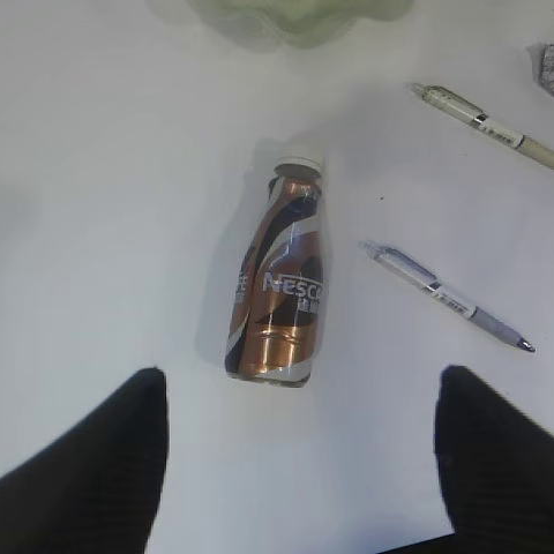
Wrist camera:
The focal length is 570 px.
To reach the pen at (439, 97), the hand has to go right.
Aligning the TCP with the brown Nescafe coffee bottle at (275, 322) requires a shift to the left.
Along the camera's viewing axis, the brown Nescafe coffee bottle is 353 mm out.
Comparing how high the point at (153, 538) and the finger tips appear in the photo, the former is lower.
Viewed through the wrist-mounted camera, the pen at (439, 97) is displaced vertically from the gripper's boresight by 30 mm up.
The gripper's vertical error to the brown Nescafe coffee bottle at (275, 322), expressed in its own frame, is 92 mm down.
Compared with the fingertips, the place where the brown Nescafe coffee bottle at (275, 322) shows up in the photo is higher.
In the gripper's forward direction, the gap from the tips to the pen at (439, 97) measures 354 mm.
